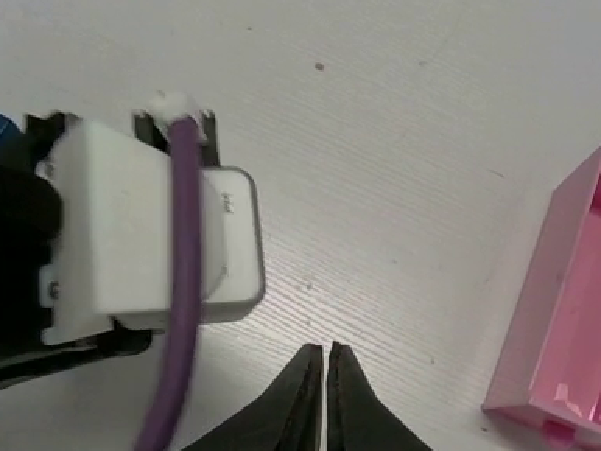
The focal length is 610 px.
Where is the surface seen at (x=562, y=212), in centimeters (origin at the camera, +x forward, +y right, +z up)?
(37.2, 16.4, 0.9)

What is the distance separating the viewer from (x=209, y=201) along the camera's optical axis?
156 mm

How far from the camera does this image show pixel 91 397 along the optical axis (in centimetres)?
35.6

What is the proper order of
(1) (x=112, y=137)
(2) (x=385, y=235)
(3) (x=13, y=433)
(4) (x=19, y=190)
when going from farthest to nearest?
(2) (x=385, y=235) > (3) (x=13, y=433) > (4) (x=19, y=190) > (1) (x=112, y=137)

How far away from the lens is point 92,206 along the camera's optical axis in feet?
0.482

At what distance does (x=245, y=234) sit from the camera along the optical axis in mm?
159

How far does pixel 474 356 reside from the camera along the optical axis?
0.373m

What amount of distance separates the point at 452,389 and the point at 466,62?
0.772 ft

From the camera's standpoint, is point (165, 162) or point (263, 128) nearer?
point (165, 162)

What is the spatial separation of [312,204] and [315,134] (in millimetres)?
51

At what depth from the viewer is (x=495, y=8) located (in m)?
0.464

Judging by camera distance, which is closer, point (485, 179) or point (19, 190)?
point (19, 190)

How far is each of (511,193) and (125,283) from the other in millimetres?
329

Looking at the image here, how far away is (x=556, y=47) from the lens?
0.456 meters

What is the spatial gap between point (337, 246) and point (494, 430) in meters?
0.152

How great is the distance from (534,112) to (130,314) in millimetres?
373

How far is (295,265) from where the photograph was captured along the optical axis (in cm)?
38.9

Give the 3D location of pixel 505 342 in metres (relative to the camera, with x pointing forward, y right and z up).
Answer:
(0.376, 0.131, -0.075)

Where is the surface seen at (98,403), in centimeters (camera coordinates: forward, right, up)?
(35.5, -11.7, -10.4)

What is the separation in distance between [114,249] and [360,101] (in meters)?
0.312

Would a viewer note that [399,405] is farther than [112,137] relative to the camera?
Yes

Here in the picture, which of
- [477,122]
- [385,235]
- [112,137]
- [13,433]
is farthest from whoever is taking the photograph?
[477,122]

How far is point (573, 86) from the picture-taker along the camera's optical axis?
0.446 meters
